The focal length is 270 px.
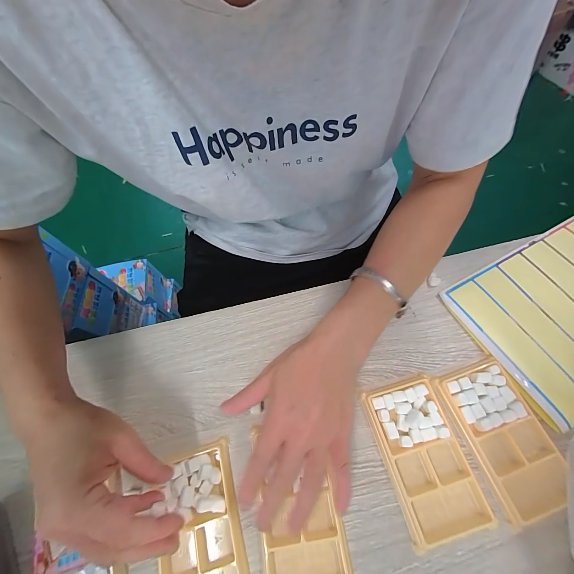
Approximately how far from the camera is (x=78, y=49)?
15.5 cm

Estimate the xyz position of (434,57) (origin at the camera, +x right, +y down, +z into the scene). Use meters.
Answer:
(0.103, -0.161, 0.191)

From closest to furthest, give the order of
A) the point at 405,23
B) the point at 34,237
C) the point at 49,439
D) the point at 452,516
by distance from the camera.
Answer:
the point at 405,23 → the point at 49,439 → the point at 452,516 → the point at 34,237

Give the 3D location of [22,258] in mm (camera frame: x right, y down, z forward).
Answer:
(-269, -29, 277)

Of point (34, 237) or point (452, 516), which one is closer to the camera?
point (452, 516)

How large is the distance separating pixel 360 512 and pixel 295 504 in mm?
76

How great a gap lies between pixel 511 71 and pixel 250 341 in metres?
0.33

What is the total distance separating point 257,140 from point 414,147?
15.1 cm

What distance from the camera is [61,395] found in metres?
0.22

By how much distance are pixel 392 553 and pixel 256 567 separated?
123 mm

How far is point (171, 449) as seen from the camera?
0.928 ft

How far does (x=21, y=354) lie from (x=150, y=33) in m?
0.26

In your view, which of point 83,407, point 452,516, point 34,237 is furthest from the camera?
point 34,237

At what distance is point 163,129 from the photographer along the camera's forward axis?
0.19 metres

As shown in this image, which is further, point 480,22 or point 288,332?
point 288,332

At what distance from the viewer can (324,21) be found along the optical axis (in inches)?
6.39

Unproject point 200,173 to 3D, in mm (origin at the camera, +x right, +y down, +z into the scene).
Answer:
(-68, -90, 216)

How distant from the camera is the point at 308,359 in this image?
243 mm

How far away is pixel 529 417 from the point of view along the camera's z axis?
0.28m

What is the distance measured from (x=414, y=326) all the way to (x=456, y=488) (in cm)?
16.0

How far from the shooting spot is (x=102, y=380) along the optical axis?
31.0 centimetres

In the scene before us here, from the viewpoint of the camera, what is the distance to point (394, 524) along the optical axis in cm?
25.0

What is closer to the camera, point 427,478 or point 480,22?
point 480,22
